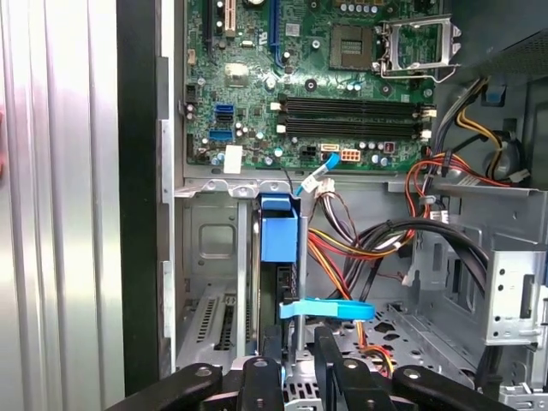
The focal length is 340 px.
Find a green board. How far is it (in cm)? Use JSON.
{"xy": [306, 23], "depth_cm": 32.4}
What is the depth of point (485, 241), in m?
0.261
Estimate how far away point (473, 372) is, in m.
0.246
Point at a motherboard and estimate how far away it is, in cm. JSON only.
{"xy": [284, 85], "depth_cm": 32.8}
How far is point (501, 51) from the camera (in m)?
0.263
